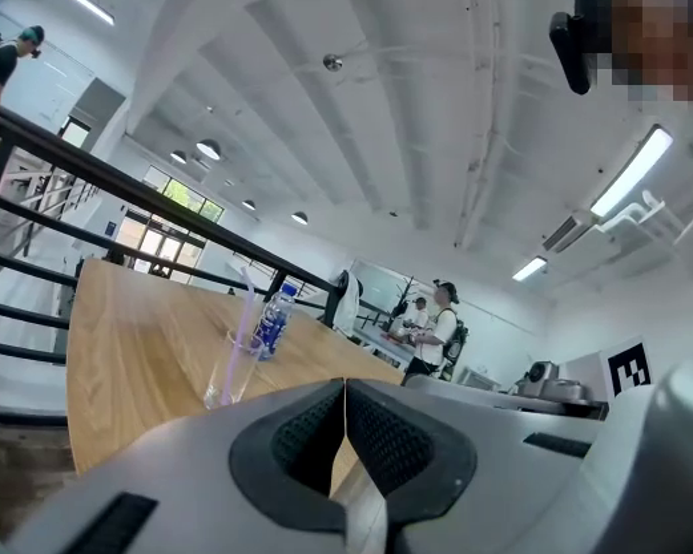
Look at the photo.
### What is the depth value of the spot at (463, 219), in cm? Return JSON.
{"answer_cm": 388.1}

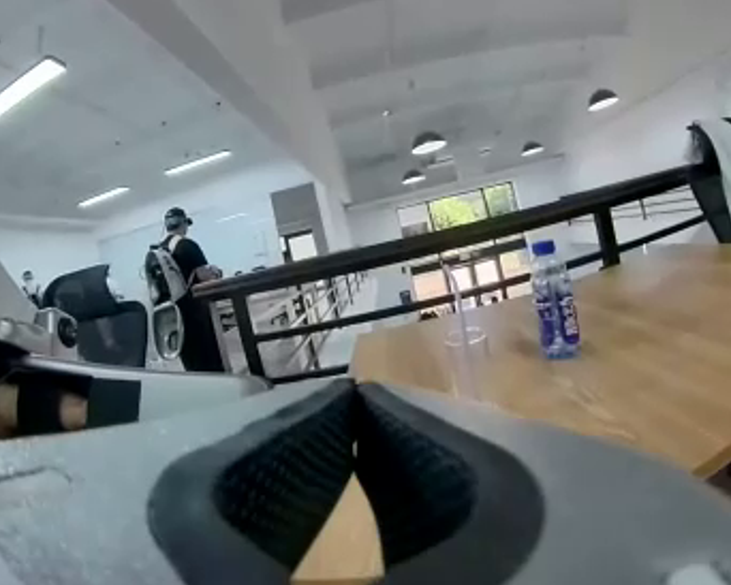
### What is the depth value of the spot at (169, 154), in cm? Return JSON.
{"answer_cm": 509.9}

